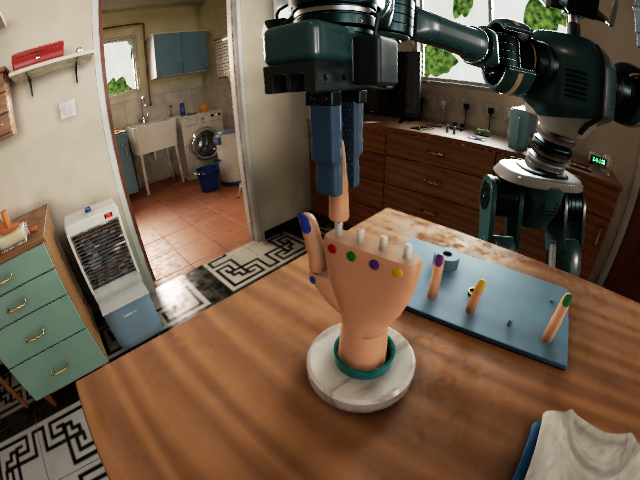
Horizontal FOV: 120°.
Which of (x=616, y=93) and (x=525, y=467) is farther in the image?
(x=616, y=93)

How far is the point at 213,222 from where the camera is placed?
258.0cm

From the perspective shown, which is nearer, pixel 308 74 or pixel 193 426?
pixel 308 74

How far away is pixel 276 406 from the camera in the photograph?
307mm

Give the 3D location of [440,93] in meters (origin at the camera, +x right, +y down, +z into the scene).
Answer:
(0.817, -0.993, 1.796)

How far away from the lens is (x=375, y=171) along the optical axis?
1.857 meters

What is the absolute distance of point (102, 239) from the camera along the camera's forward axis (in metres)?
1.167

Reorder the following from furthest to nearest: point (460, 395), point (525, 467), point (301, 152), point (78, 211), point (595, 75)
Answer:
point (301, 152)
point (78, 211)
point (595, 75)
point (460, 395)
point (525, 467)

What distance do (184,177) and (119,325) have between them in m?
2.983

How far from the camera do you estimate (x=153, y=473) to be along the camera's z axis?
218 millimetres

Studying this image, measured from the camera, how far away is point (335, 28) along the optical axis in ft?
0.528

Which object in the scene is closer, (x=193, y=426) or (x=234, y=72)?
(x=193, y=426)

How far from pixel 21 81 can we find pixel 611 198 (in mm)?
2742

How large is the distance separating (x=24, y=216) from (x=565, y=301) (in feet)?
6.036

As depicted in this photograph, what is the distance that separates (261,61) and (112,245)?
1.420 metres

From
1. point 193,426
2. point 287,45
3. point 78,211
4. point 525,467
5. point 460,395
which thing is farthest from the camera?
point 78,211

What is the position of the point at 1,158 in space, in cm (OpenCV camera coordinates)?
(-147.8, -37.8, 82.1)

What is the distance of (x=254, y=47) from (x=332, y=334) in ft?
6.212

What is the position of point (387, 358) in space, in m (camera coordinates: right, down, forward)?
(0.079, 0.139, 0.334)

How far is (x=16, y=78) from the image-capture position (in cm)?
68.9

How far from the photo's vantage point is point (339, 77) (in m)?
0.180

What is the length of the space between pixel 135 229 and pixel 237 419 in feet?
5.577

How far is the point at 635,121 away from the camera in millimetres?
438
